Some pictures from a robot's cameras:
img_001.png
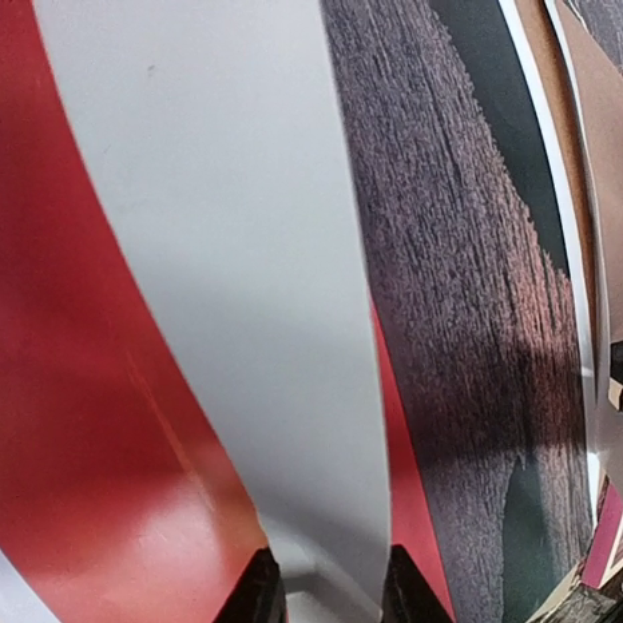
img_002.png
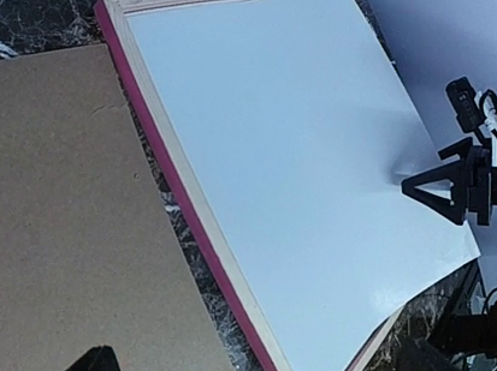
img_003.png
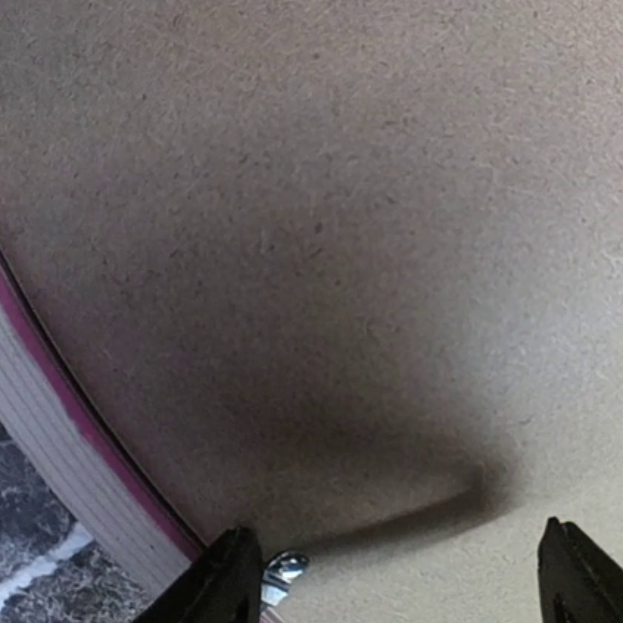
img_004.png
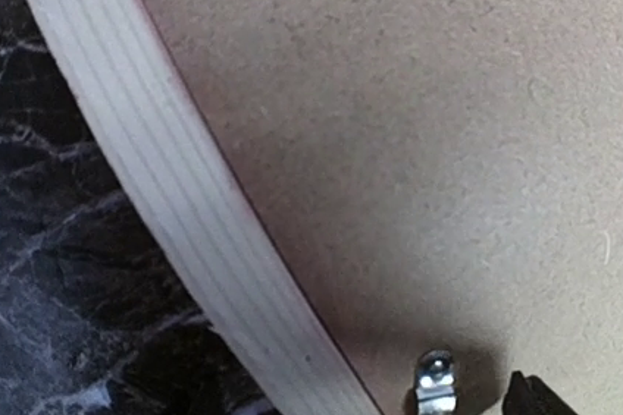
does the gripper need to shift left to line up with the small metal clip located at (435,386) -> No.
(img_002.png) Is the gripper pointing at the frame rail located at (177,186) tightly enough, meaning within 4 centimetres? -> No.
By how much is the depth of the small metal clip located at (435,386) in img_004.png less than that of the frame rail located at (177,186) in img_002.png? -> 21.8 centimetres.
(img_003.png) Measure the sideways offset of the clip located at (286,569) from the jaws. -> 2.5 centimetres left.
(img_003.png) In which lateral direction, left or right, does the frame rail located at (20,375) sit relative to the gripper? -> Left.
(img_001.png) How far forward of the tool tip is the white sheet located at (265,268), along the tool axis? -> 5.5 centimetres.
